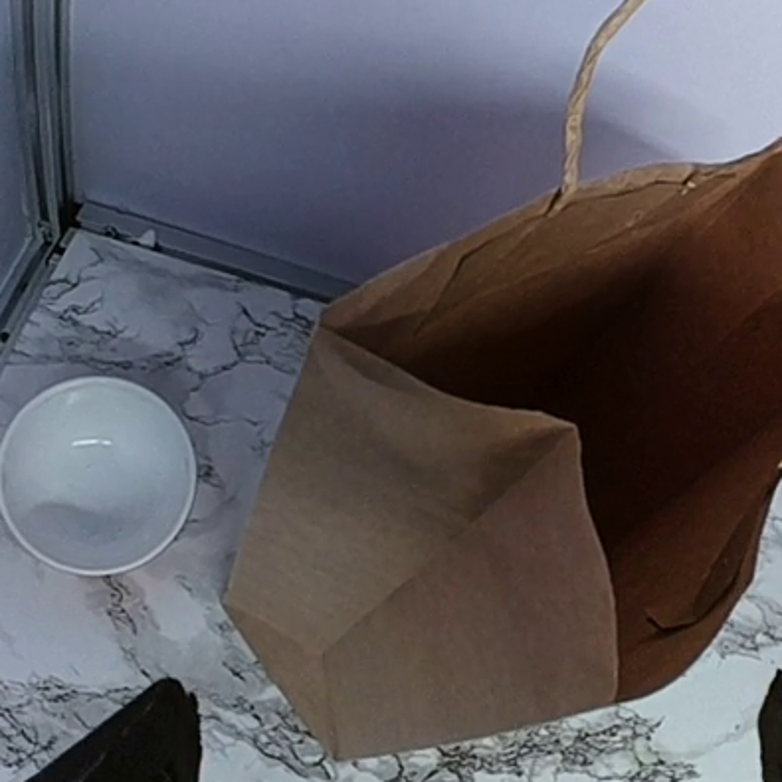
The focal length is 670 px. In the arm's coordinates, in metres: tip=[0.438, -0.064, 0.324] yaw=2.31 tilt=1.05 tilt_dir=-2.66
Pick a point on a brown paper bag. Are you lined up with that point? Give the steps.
Brown paper bag: pixel (545, 424)
Where the gripper would land, going straight down: (265, 736)
Error right in the image ≈ 0.021 m
Error up in the image ≈ 0.061 m
Image right, in the arm's axes = (cos(yaw), sin(yaw)) = (cos(2.31), sin(2.31)) = (-0.674, 0.739)
Image up, in the arm's axes = (-sin(yaw), cos(yaw)) = (-0.739, -0.674)
Move = error right * image right + error up * image up = 0.021 * (-0.674, 0.739) + 0.061 * (-0.739, -0.674) = (-0.059, -0.026) m
New position = tip + move = (0.438, -0.064) + (-0.059, -0.026) = (0.379, -0.090) m
Distance to move = sqrt((-0.059)^2 + (-0.026)^2) = 0.064 m
Lined up (within 0.02 m)? 0.064 >= 0.02, so no
